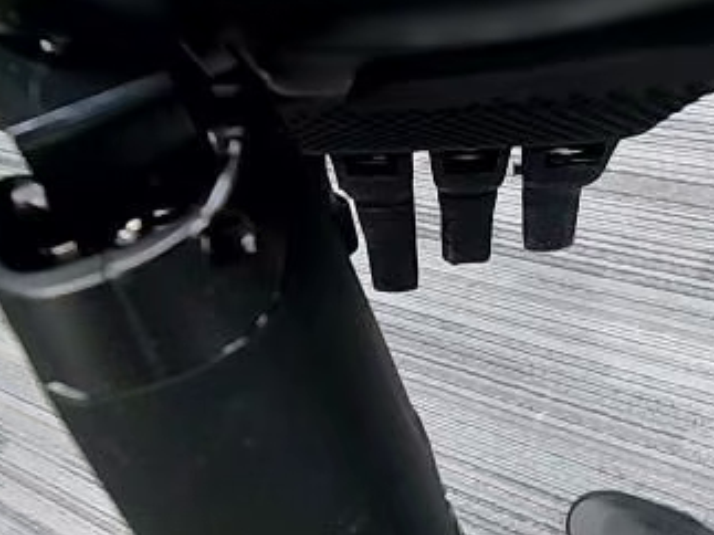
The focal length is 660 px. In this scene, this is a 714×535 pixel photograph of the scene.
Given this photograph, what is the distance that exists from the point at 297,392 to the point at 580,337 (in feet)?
1.943

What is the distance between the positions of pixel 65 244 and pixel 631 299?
2.012 feet

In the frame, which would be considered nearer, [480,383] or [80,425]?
[80,425]

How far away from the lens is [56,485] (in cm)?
87.8

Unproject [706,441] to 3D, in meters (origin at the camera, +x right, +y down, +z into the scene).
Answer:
(0.301, 0.150, 0.560)

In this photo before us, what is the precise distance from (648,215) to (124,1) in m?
0.639

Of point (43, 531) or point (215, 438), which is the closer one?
point (215, 438)

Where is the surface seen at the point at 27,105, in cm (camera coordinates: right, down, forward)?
(-2.8, -1.4, 6.0)

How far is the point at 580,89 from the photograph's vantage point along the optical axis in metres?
0.060

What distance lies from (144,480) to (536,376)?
23.44 inches

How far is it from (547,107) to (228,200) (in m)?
0.031

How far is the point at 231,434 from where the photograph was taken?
0.068 metres

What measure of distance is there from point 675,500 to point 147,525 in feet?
1.960

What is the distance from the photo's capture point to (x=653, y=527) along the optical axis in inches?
21.12

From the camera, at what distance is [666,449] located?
571mm

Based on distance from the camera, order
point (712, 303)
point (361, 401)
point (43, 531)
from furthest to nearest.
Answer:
1. point (43, 531)
2. point (712, 303)
3. point (361, 401)

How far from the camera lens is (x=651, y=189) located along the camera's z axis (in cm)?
62.5

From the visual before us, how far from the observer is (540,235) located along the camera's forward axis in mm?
150

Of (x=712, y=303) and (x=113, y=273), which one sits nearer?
(x=113, y=273)

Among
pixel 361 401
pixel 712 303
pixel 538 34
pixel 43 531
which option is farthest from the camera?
pixel 43 531

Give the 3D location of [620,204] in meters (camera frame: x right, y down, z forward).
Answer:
(0.249, -0.059, 0.632)

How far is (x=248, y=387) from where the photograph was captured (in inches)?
2.64

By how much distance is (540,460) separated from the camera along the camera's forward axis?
608 mm
